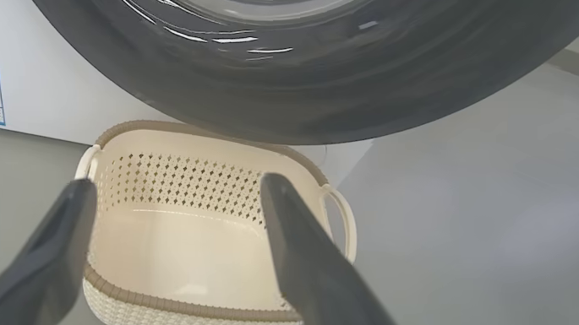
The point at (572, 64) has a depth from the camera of 1392 mm.
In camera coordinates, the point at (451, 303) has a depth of 632 mm.
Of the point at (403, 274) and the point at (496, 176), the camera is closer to the point at (403, 274).
